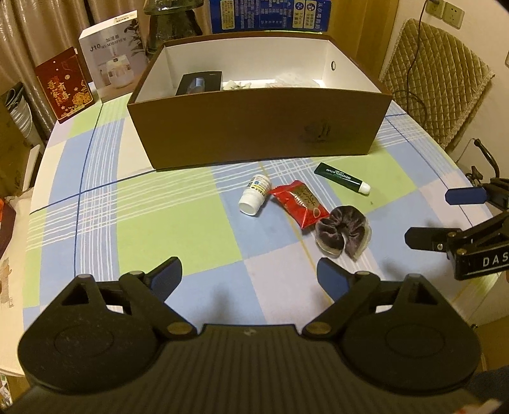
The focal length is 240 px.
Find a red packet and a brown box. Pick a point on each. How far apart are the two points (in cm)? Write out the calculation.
Red packet: pixel (296, 197), depth ≈ 27.1 cm
Brown box: pixel (338, 117), depth ≈ 28.3 cm
Gap in the image plane ≈ 12.4 cm
Depth gap = 28.3 - 27.1 = 1.2 cm
Total distance = √(gap in the image plane² + depth gap²) = √(12.4² + 1.2²) = 12.5 cm
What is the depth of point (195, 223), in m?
0.286
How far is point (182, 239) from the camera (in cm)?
27.4
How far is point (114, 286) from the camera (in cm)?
8.4
